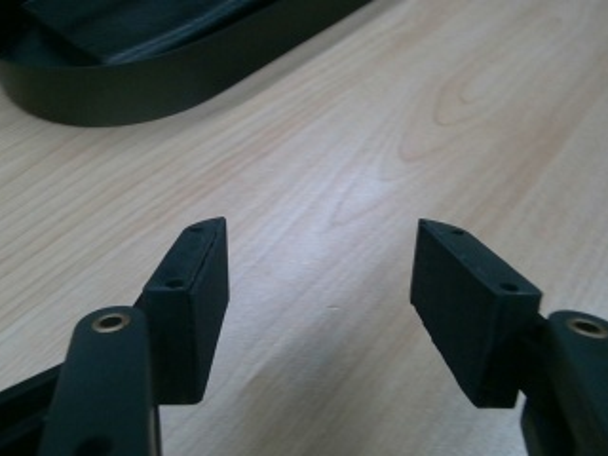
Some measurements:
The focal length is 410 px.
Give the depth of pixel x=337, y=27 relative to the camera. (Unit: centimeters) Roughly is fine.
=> 24
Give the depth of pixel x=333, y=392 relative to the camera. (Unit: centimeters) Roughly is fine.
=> 12
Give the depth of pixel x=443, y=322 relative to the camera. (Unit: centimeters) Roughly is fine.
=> 9
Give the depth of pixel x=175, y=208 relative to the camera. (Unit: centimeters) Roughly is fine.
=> 16
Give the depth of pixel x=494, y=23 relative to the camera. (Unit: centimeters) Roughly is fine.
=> 24
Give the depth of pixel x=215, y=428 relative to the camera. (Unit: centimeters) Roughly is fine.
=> 11
